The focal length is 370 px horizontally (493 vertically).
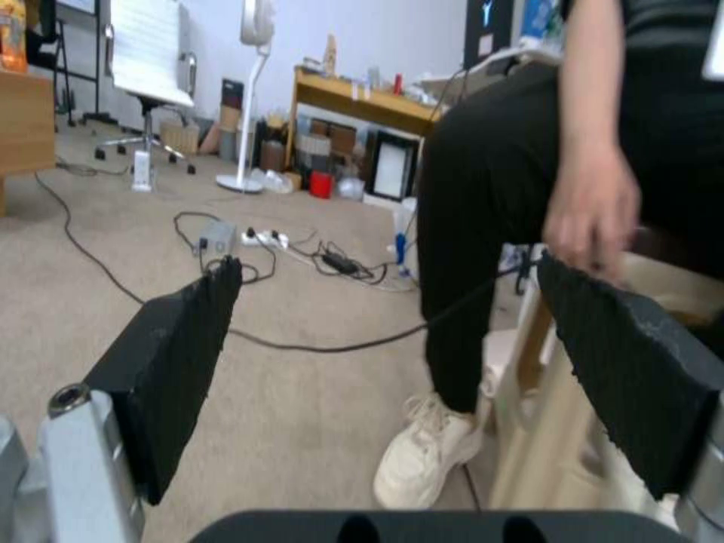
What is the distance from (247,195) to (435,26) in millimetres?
2783

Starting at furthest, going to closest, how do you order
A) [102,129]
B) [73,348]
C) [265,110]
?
[265,110]
[102,129]
[73,348]

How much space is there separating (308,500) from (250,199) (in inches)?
79.89

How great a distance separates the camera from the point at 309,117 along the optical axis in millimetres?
3766

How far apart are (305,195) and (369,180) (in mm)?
700

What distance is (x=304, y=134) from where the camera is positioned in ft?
11.371

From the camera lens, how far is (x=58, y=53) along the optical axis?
10.131 ft

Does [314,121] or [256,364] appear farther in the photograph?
[314,121]

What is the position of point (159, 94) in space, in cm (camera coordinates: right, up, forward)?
(-132.8, 85.5, 236.6)

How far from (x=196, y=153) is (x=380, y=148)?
1738 millimetres

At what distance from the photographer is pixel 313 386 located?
0.905 m

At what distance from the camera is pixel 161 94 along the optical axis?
7.814 feet

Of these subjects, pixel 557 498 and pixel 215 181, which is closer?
pixel 557 498

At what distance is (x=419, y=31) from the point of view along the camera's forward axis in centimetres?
405.9

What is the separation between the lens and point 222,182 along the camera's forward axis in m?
2.533

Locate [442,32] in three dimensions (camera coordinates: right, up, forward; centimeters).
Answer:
(88.1, 200.5, 410.4)

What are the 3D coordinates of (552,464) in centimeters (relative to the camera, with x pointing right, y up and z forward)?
(30.3, -23.6, 58.6)

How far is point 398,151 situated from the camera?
3.407 metres

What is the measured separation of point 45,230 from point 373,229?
170.1 centimetres

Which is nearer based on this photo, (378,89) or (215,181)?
(215,181)

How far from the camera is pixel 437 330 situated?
2.154 feet

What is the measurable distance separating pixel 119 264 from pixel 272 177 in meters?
1.663

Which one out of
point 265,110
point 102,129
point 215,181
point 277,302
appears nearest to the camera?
point 277,302
